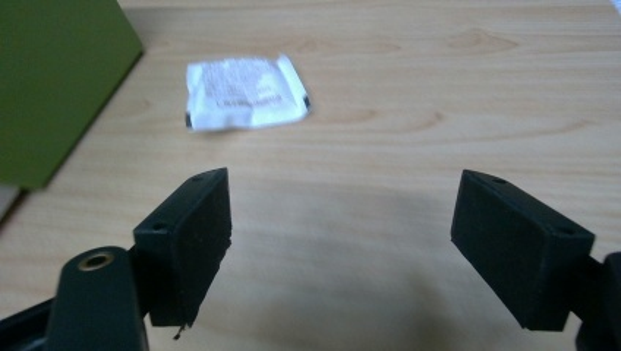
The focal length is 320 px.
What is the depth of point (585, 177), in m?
0.13
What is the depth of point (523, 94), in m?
0.16
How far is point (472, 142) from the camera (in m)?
0.15
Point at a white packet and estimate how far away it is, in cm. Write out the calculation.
Position in the image: (246, 91)
Edges: (189, 96), (303, 90)
Apparent span = √((303 − 189)² + (96 − 90)²) = 114 px
Real span ≈ 6.1 cm
Distance = focal length × real span / apparent span = 320 × 6.1 / 114 = 17.1 cm
